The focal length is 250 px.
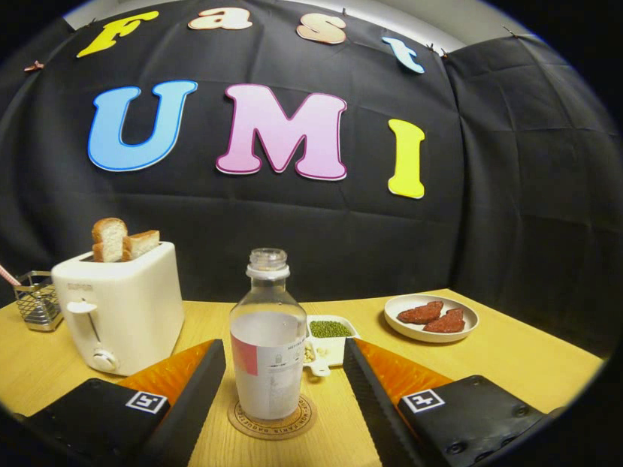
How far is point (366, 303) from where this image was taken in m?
0.528

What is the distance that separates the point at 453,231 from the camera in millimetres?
878

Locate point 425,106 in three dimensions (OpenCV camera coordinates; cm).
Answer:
(47.2, -58.8, 78.8)

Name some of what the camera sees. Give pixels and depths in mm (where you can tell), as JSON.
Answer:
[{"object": "wire holder", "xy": [37, 300]}, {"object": "cream toaster", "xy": [122, 308], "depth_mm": 183}, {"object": "plate", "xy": [433, 337], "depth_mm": 342}, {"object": "clear plastic bottle", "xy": [268, 338]}, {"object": "round cork coaster", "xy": [272, 419], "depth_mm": 160}]

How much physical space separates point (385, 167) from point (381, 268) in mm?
361

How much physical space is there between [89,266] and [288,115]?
2.003ft

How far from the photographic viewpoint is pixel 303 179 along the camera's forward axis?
24.67 inches

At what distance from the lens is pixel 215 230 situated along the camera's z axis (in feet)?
1.824

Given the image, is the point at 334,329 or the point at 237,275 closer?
the point at 334,329

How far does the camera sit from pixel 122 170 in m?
0.454

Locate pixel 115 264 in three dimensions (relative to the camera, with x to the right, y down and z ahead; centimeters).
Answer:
(-21.3, 3.7, 20.5)

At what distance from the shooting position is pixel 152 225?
49.8 centimetres

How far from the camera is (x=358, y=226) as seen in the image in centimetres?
70.0

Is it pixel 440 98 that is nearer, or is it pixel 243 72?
pixel 243 72

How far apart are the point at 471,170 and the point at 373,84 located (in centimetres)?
57.3

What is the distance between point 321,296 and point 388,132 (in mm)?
632

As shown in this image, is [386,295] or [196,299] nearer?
[196,299]

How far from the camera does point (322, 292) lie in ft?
2.221
